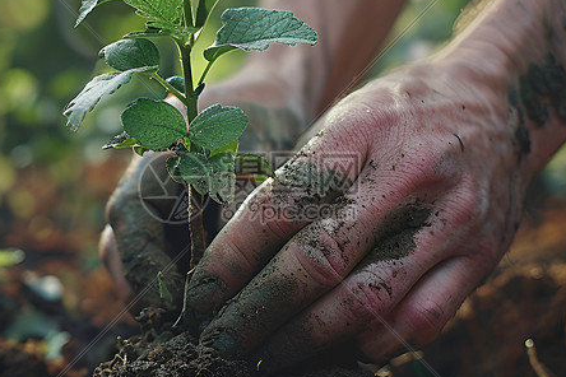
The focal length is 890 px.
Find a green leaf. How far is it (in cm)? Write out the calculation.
Location: (258, 31)
Opposite edges: (214, 36), (315, 31)
Apparent size = √((315 - 214)² + (36 - 31)²) = 101 px
Actual size ≈ 4.8 cm
Depth = focal length · actual size / apparent size = 890 · 4.8 / 101 = 42.3 cm
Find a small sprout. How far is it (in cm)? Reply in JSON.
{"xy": [179, 24], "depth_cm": 43.2}
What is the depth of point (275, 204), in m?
0.472
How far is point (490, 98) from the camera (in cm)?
54.3
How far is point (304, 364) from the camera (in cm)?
49.0
